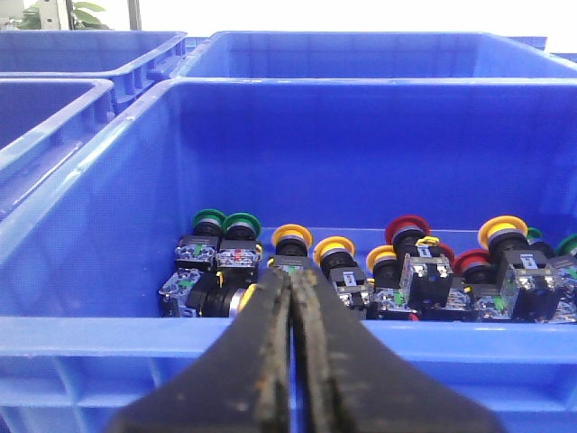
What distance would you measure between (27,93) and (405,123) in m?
0.35

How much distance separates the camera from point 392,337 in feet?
0.47

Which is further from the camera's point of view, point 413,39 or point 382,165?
point 413,39

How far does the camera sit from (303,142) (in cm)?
42.6

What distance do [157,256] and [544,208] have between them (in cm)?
38.0

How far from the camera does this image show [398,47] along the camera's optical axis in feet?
2.23

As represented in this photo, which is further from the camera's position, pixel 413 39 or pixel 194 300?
pixel 413 39

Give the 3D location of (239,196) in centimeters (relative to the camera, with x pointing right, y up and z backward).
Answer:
(-5.1, 0.2, -45.1)

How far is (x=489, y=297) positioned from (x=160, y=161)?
0.28 metres

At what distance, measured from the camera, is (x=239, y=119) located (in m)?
0.42

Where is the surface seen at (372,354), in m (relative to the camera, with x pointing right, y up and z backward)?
(0.014, -0.026, -0.075)

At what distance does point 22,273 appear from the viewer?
0.18m

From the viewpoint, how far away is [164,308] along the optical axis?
0.35 meters

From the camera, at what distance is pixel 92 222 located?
0.24 metres

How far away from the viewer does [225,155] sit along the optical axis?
16.97 inches

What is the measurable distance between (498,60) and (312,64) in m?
0.26

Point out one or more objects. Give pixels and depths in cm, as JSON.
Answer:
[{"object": "yellow button", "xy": [292, 236], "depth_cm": 40.7}, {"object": "red button", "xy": [406, 222], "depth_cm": 38.6}]

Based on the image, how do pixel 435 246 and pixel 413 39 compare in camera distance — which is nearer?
pixel 435 246
